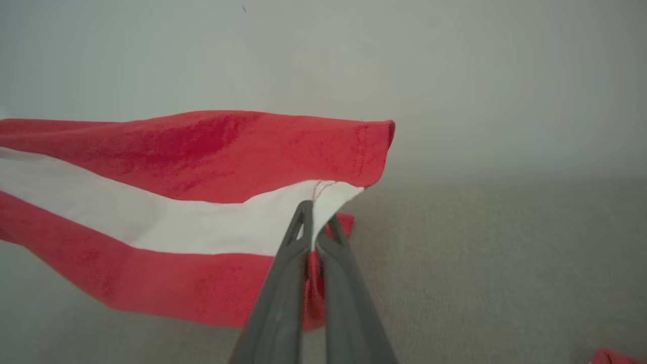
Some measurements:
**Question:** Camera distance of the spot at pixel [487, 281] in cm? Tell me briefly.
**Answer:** Looks like 18.0 cm.

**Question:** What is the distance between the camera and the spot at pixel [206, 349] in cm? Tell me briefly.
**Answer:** Roughly 19.2 cm from the viewpoint.

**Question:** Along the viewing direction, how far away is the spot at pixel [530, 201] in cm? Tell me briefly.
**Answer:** The spot at pixel [530, 201] sits about 22.7 cm away.

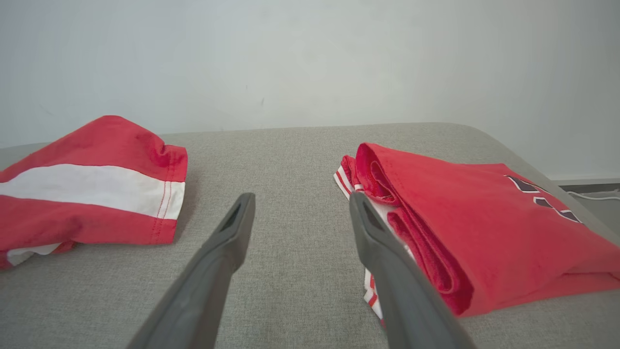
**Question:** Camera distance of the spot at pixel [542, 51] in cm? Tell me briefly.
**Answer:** Looks like 50.6 cm.

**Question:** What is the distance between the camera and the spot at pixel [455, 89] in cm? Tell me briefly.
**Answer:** Roughly 55.4 cm from the viewpoint.

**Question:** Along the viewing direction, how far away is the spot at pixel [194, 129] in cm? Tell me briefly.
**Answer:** The spot at pixel [194, 129] sits about 60.3 cm away.

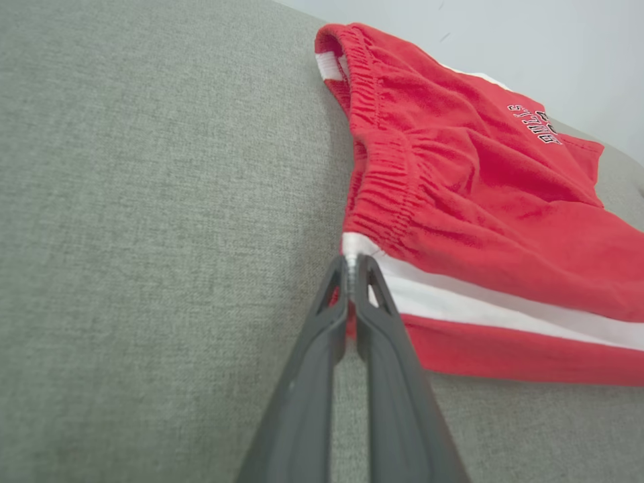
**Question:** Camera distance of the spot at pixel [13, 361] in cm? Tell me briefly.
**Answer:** Looks like 8.8 cm.

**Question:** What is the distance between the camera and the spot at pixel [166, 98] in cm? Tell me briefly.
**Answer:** Roughly 15.2 cm from the viewpoint.

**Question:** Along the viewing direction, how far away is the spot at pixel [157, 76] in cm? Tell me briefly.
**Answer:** The spot at pixel [157, 76] sits about 15.9 cm away.

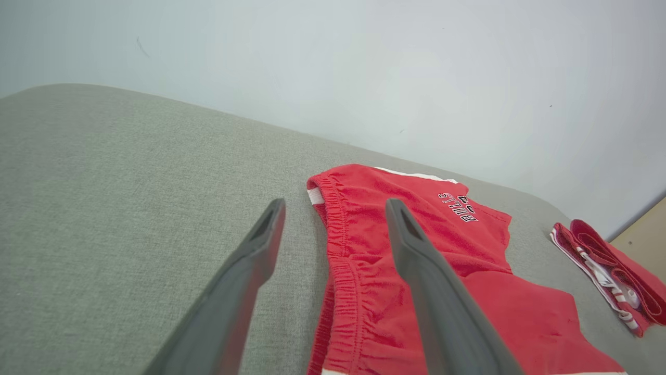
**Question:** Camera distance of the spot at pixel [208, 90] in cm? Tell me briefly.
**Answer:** Looks like 52.1 cm.

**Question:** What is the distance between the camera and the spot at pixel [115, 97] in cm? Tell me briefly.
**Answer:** Roughly 33.4 cm from the viewpoint.

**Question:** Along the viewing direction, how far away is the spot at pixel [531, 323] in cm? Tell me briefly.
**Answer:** The spot at pixel [531, 323] sits about 22.0 cm away.

